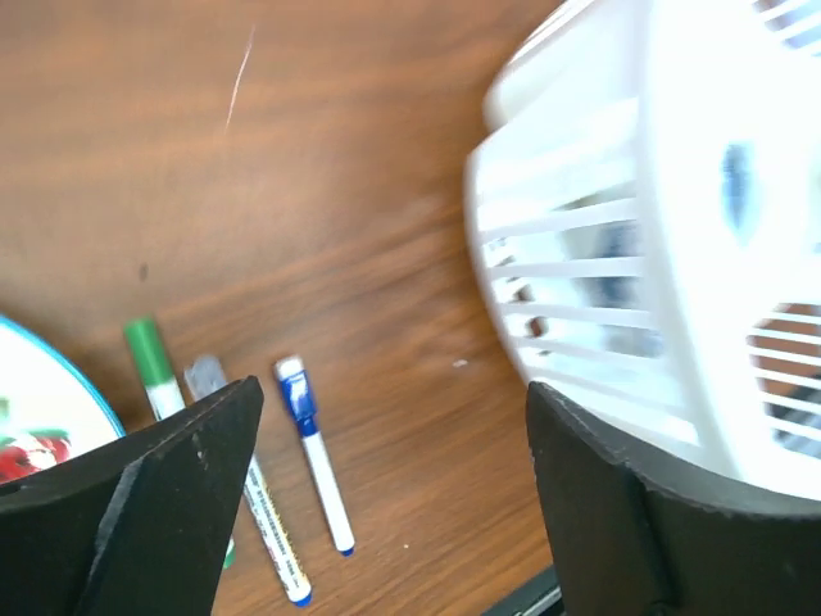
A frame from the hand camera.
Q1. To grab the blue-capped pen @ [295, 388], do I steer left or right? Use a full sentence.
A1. With the gripper as reference, the blue-capped pen @ [295, 388] sits to the left.

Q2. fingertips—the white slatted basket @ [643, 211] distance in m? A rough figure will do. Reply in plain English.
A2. Straight-line range from the fingertips to the white slatted basket @ [643, 211]: 0.10 metres.

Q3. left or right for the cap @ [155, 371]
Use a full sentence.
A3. In the photo, the cap @ [155, 371] is found to the left of the gripper.

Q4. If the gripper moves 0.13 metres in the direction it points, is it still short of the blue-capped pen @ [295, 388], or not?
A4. no

